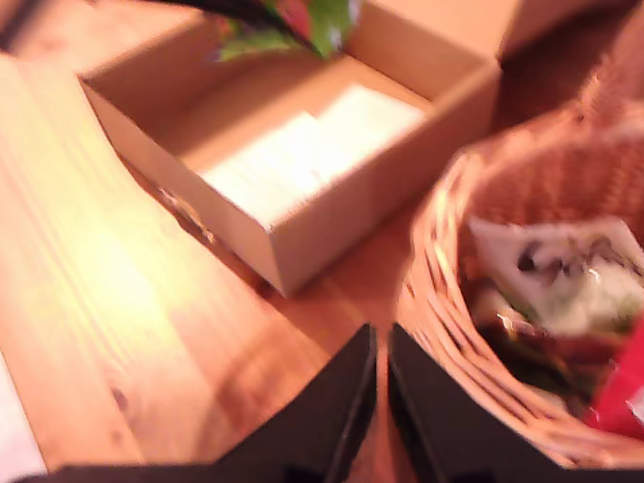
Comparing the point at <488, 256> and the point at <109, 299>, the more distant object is the point at <109, 299>.
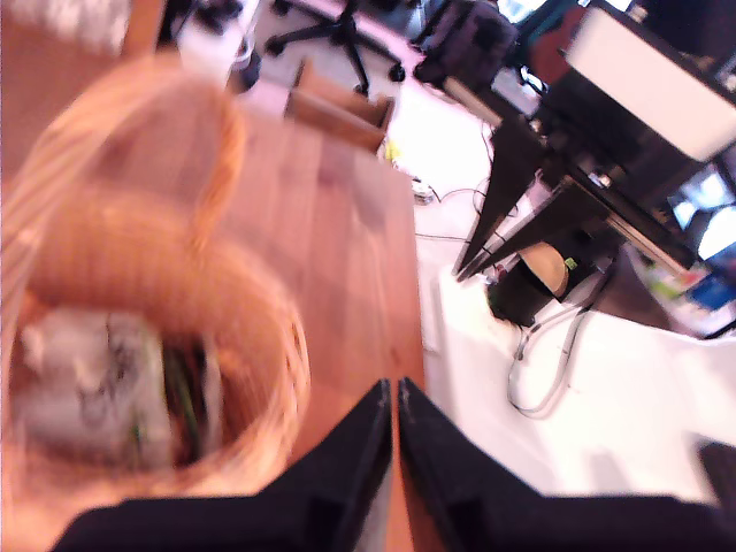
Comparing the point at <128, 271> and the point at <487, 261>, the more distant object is the point at <128, 271>.
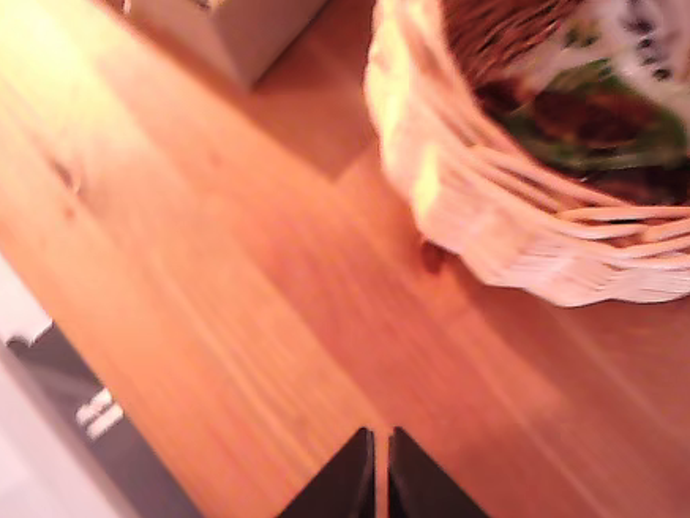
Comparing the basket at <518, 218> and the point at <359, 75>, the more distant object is the point at <359, 75>.
